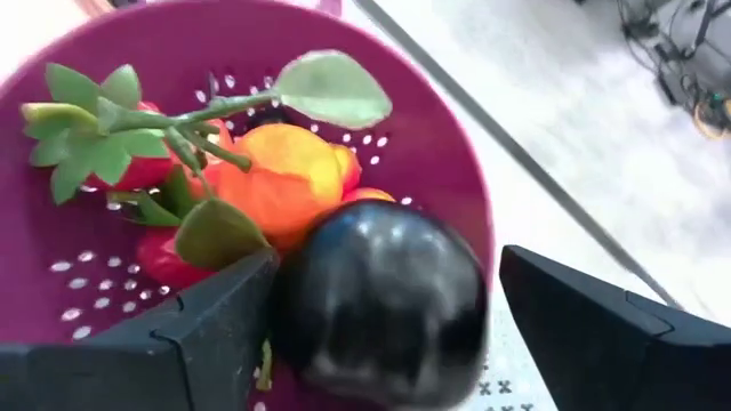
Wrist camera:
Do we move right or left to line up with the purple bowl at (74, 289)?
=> left
